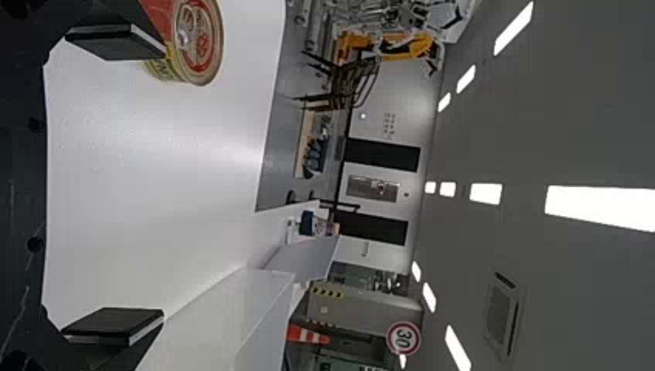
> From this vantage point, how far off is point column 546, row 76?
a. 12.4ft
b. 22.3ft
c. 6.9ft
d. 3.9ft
a
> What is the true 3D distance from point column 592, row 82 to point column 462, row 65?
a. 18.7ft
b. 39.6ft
a
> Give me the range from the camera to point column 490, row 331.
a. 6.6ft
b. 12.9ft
b
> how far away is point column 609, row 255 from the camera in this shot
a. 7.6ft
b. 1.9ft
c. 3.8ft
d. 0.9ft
a
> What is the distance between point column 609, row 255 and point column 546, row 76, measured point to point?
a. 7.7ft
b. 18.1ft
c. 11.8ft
a
